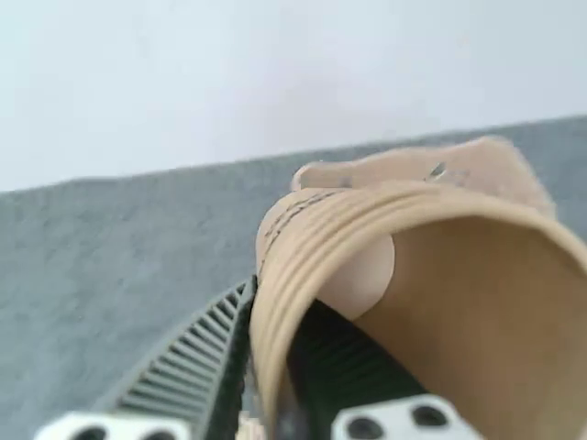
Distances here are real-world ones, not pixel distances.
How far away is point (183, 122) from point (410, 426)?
1.216 ft

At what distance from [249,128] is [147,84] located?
10.8cm

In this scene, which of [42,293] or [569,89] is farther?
[569,89]

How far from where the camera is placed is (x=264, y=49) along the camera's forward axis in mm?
352

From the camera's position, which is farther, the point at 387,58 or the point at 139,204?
the point at 139,204

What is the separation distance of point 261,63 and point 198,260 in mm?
189

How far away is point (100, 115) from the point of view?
0.370m

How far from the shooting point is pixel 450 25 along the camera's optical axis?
38.0 cm

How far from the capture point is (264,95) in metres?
0.393

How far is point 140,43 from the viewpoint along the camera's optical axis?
0.323 meters

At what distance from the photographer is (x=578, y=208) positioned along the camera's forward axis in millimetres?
457

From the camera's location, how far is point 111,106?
14.34 inches

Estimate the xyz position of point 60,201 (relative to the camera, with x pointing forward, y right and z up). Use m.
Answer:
(0.423, -0.236, 0.020)

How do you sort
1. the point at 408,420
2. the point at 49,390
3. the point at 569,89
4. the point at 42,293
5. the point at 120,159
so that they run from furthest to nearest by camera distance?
the point at 569,89 > the point at 120,159 > the point at 42,293 > the point at 49,390 > the point at 408,420

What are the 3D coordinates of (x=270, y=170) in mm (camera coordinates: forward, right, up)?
(463, -24, 57)

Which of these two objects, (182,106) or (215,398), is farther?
(182,106)

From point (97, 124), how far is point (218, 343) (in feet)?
1.113

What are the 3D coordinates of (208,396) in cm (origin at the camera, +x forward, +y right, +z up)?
(8.3, -1.7, -3.5)

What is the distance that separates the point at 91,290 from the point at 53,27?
215mm

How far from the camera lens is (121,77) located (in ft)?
1.126

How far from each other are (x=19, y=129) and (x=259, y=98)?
0.212 meters

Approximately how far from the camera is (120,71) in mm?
339

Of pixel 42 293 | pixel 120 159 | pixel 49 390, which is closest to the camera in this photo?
pixel 49 390
